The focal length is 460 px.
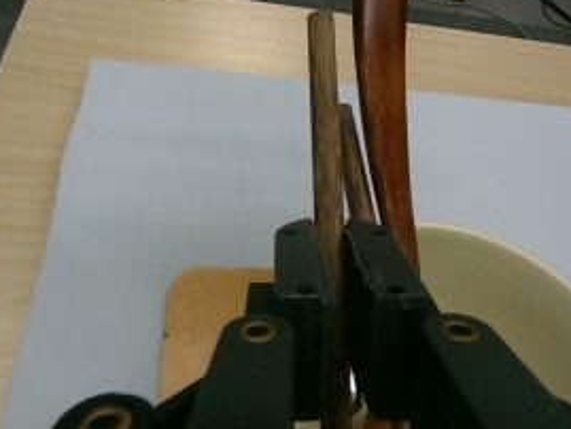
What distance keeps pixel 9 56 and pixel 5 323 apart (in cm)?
16.3

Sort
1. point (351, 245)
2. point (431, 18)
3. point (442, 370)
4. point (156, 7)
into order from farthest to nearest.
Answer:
1. point (431, 18)
2. point (156, 7)
3. point (351, 245)
4. point (442, 370)

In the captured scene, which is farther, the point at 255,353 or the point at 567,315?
the point at 567,315

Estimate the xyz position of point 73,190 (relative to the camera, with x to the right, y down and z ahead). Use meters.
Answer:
(-0.095, -0.011, 0.207)

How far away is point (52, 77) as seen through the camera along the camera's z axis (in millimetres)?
264

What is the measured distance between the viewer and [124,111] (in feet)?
0.772

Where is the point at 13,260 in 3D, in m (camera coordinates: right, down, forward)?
(-0.121, 0.020, 0.204)

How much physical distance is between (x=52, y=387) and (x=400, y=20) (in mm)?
169

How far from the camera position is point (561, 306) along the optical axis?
0.460ft

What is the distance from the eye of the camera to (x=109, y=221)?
0.202m

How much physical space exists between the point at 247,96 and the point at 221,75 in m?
0.020

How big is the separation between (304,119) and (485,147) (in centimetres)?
10.7

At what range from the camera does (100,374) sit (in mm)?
168

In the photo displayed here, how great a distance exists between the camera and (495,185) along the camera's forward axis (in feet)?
0.824

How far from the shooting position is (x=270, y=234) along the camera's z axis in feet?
0.693

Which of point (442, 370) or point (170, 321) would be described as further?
point (170, 321)

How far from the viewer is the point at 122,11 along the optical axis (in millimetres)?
303

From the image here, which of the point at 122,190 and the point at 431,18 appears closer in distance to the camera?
the point at 122,190

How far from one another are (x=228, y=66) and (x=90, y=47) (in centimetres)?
8.3

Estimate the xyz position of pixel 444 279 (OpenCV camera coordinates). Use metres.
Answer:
(0.054, 0.022, 0.155)

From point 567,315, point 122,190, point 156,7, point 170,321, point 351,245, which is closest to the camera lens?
point 351,245

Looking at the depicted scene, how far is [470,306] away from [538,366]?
29 millimetres

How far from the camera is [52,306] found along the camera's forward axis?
179 millimetres
